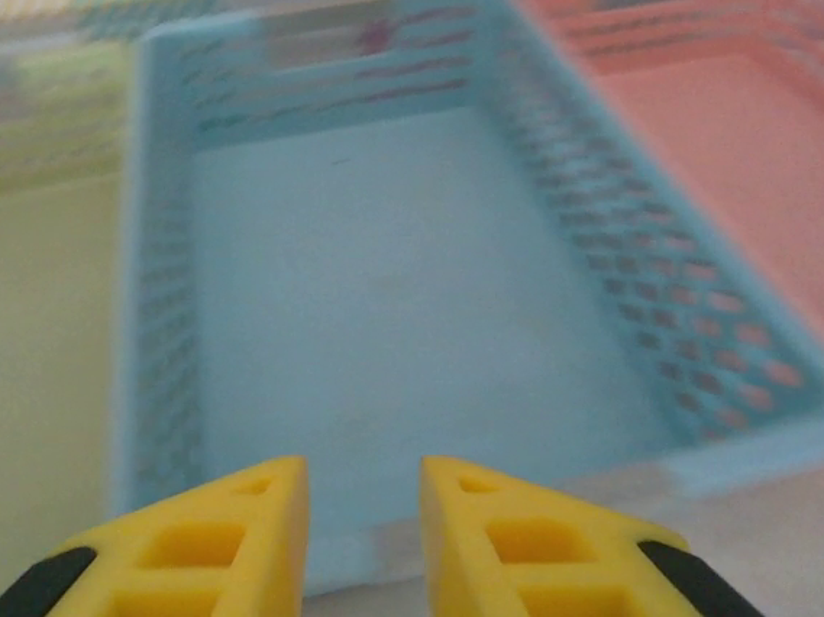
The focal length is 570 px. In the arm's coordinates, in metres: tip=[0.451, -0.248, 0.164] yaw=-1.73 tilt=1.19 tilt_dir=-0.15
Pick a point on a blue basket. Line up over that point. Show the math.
Blue basket: pixel (406, 248)
Going straight down, the gripper lands at: (368, 577)
Offset right in the image ≈ 0.022 m
Offset up in the image ≈ 0.180 m
Image right, in the arm's axes = (cos(yaw), sin(yaw)) = (cos(-1.73), sin(-1.73)) = (-0.159, -0.987)
Image up, in the arm's axes = (-sin(yaw), cos(yaw)) = (0.987, -0.159)
Move = offset right · image right + offset up · image up = 0.022 · (-0.159, -0.987) + 0.180 · (0.987, -0.159) = (0.174, -0.050) m
New position = tip + move = (0.451, -0.248) + (0.174, -0.050) = (0.625, -0.298) m
Length of the move = √(0.174² + (-0.050)²) = 0.181 m
Lined up to begin with (within 0.02 m)? 0.181 ≥ 0.02, so no
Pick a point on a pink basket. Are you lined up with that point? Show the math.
Pink basket: pixel (703, 44)
Going straight down, the gripper lands at: (368, 577)
Offset right in the image ≈ 0.241 m
Offset up in the image ≈ 0.350 m
Image right, in the arm's axes = (cos(yaw), sin(yaw)) = (cos(-1.73), sin(-1.73)) = (-0.159, -0.987)
Image up, in the arm's axes = (-sin(yaw), cos(yaw)) = (0.987, -0.159)
Move = offset right · image right + offset up · image up = 0.241 · (-0.159, -0.987) + 0.350 · (0.987, -0.159) = (0.307, -0.294) m
New position = tip + move = (0.451, -0.248) + (0.307, -0.294) = (0.758, -0.542) m
Length of the move = √(0.307² + (-0.294)²) = 0.425 m
Lined up (within 0.02 m)? 0.425 ≥ 0.02, so no
